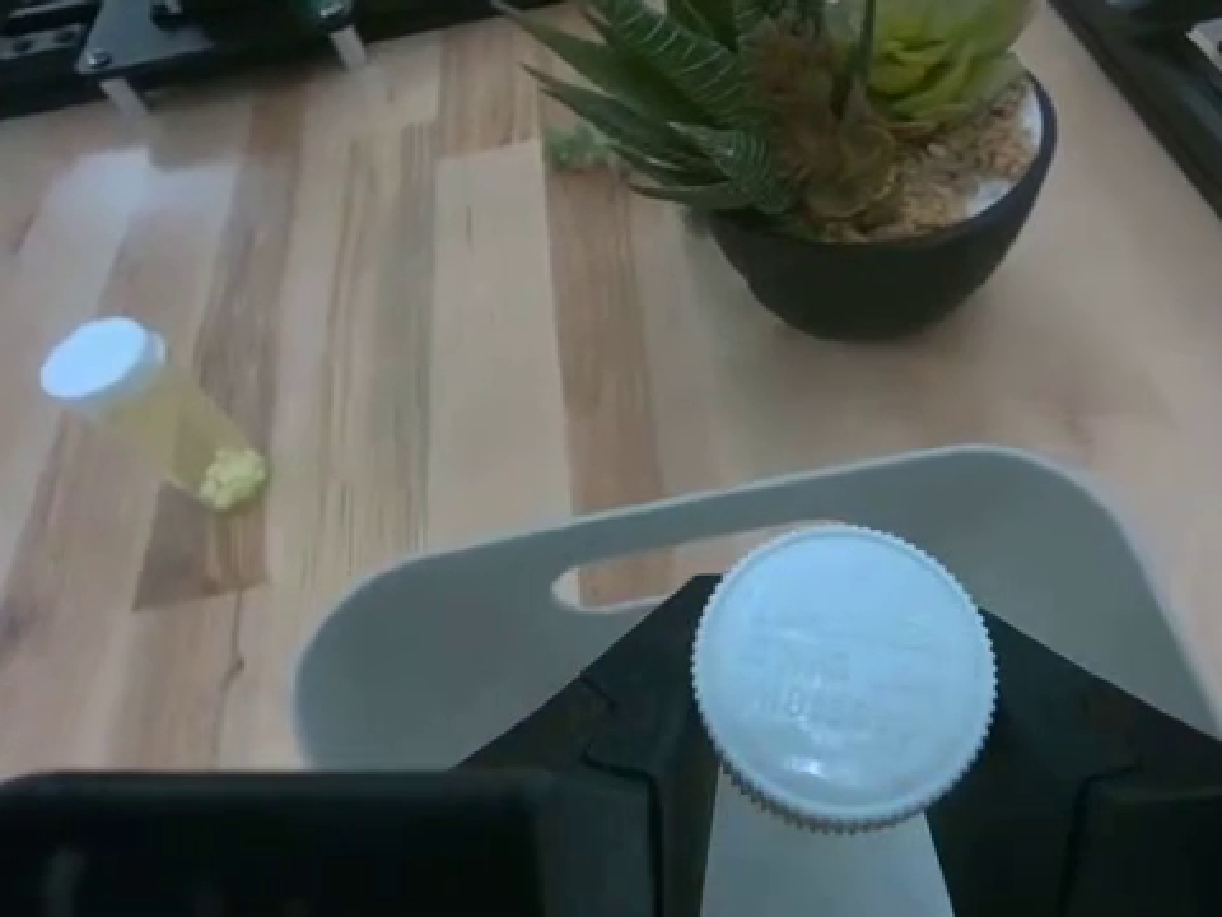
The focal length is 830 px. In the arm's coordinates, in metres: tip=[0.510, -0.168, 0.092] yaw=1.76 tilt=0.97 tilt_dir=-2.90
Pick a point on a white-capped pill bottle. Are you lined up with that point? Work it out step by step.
White-capped pill bottle: at (843, 668)
Going straight down, the gripper lands at: (809, 786)
Offset right in the image ≈ 0.002 m
Offset up in the image ≈ -0.021 m (as if seen from straight overhead; perspective puts the point's pixel above the landing spot)
Image right, in the arm's axes = (cos(yaw), sin(yaw)) = (cos(1.76), sin(1.76)) = (-0.188, 0.982)
Image up, in the arm's axes = (-sin(yaw), cos(yaw)) = (-0.982, -0.188)
Move = offset right · image right + offset up · image up = 0.002 · (-0.188, 0.982) + (-0.021) · (-0.982, -0.188) = (0.020, 0.006) m
New position = tip + move = (0.510, -0.168) + (0.020, 0.006) = (0.530, -0.162) m
Distance to move = √(0.020² + 0.006²) = 0.021 m
Lined up (within 0.02 m)? 0.021 ≥ 0.02, so no
